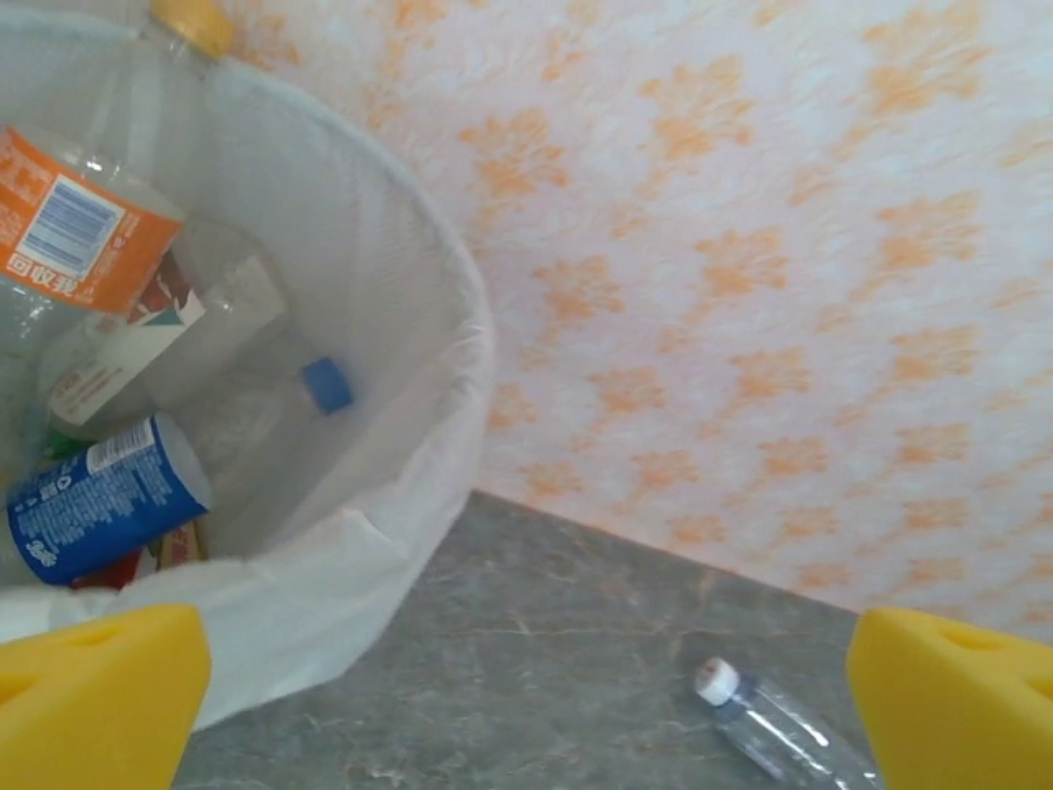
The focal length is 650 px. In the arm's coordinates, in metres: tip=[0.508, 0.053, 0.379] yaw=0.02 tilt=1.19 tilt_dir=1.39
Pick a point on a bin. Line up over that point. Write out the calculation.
Bin: pixel (464, 336)
Spot straight below the gripper: below the image
Error right in the image ≈ 0.014 m
Error up in the image ≈ 0.145 m
Image right, in the arm's axes = (cos(yaw), sin(yaw)) = (cos(0.02), sin(0.02)) = (1.000, 0.020)
Image up, in the arm's axes = (-sin(yaw), cos(yaw)) = (-0.020, 1.000)
Move = error right · image right + error up · image up = 0.014 · (1.000, 0.020) + 0.145 · (-0.020, 1.000) = (0.011, 0.145) m
New position = tip + move = (0.508, 0.053) + (0.011, 0.145) = (0.519, 0.198) m
Length of the move = √(0.011² + 0.145²) = 0.145 m
Lined up already (within 0.02 m)? 0.145 ≥ 0.02, so no
